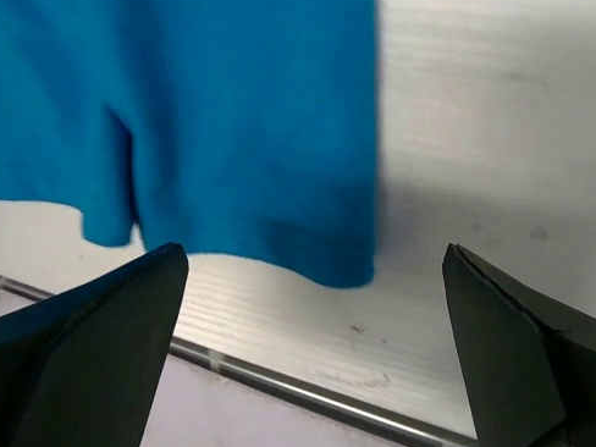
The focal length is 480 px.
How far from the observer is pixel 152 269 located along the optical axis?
126 millimetres

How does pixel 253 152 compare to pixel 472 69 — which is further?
pixel 253 152

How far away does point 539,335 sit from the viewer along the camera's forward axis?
0.265ft

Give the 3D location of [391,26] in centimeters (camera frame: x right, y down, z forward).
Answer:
(2.8, -5.9, 13.9)

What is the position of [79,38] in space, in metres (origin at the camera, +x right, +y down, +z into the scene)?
(-0.084, -0.072, 0.187)

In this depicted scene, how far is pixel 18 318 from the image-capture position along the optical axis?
9.2 centimetres

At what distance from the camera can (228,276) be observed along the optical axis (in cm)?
22.3

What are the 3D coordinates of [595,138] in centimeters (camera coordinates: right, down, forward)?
(8.5, -2.4, 12.9)

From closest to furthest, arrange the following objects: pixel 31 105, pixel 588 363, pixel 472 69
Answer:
pixel 588 363 < pixel 472 69 < pixel 31 105

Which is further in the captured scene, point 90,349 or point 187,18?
point 187,18

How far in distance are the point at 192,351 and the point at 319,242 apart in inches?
4.70

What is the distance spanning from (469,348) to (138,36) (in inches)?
5.99

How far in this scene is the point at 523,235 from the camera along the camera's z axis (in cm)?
15.2

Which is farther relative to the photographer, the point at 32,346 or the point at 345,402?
the point at 345,402

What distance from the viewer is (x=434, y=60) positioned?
139 millimetres

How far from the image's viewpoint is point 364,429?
226 mm

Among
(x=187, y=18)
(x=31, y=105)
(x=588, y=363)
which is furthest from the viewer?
(x=31, y=105)

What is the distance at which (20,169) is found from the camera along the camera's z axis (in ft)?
0.795

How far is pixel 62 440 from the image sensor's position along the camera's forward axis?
0.087 m

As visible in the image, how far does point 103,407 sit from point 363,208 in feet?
0.340

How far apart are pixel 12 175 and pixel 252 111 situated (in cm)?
14.7

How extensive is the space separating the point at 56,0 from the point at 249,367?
7.23 inches
